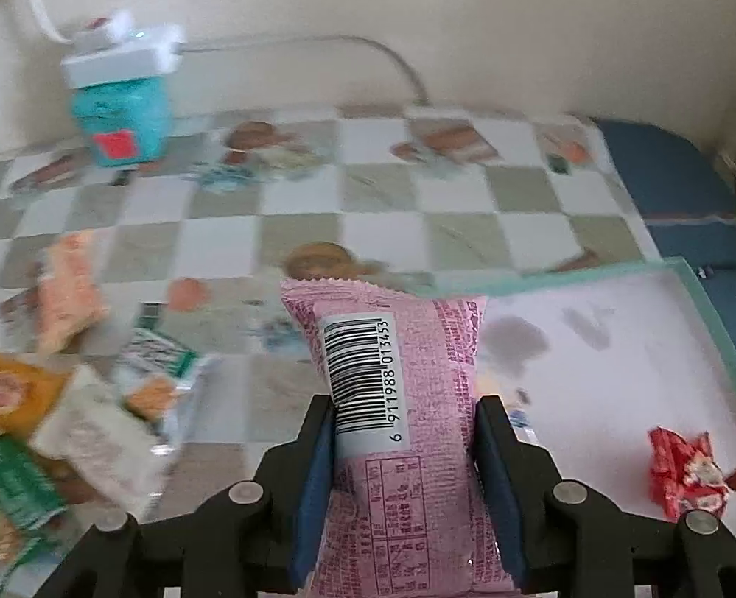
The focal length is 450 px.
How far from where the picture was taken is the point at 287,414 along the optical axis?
0.269 m

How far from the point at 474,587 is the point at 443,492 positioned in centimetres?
2.7

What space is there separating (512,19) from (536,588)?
1.504 ft

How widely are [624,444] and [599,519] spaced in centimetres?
24.2

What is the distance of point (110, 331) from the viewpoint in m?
0.293

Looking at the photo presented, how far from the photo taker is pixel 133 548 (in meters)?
0.061

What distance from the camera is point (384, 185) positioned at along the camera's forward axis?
1.239ft

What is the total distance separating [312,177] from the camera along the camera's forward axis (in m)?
0.380

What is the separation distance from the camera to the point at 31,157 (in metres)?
0.398

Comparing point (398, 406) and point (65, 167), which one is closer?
point (398, 406)

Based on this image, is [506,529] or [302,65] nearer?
[506,529]

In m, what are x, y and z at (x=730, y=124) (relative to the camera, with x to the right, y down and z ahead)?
(0.496, -0.243, 0.441)

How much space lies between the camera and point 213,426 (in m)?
0.262

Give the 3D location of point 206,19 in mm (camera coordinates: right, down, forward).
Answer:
(-153, -254, 340)

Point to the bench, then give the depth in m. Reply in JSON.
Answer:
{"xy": [478, 229], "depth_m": 0.355}

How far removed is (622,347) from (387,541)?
0.907 ft

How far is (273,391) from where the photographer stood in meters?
0.277

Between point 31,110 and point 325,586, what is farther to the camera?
point 31,110
